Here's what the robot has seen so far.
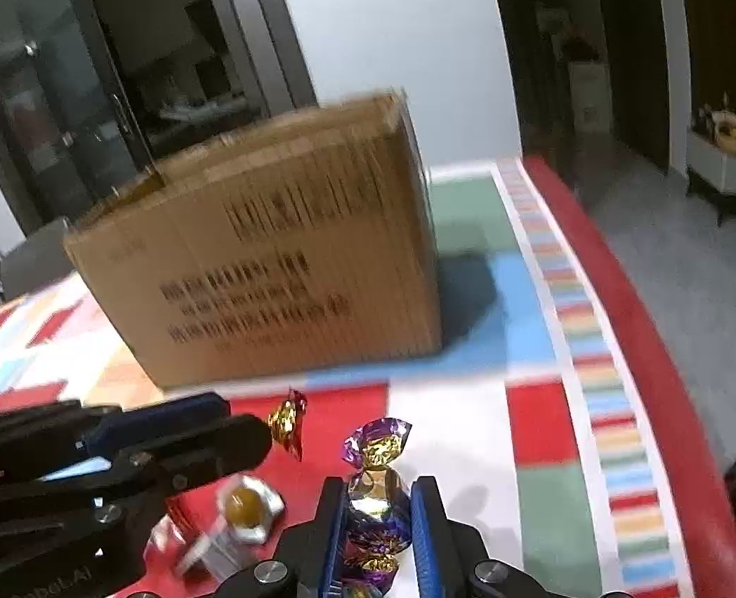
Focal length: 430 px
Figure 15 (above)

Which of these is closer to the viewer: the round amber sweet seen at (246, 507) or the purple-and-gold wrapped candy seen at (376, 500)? purple-and-gold wrapped candy
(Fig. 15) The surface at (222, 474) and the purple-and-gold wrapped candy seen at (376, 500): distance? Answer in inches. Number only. 2.1
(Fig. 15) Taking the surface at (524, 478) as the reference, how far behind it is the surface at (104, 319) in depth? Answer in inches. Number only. 12.3
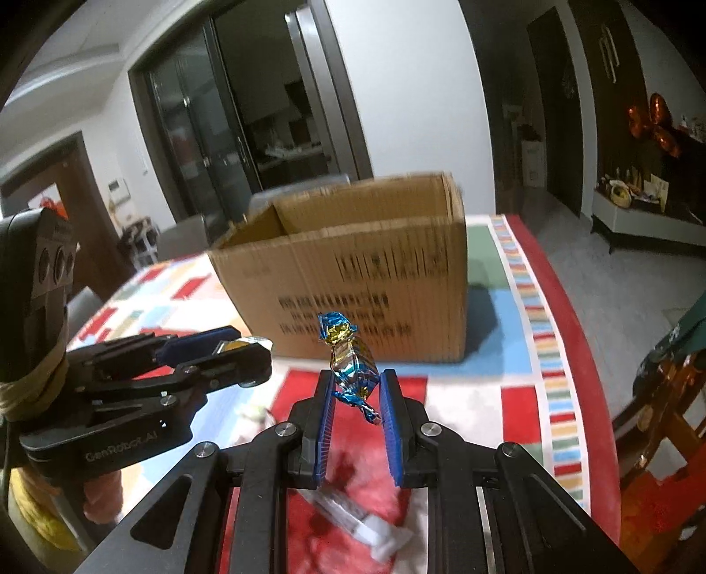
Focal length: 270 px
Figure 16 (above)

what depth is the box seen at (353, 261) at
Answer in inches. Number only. 7.9
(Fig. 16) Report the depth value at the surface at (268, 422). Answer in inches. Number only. 9.8
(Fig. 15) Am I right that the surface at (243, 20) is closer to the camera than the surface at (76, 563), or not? nope
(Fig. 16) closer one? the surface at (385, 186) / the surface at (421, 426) surface at (421, 426)
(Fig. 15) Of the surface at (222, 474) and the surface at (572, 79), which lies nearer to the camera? surface at (222, 474)
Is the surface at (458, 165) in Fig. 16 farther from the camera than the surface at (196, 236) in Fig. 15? yep
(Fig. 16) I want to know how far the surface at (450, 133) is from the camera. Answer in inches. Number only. 40.0
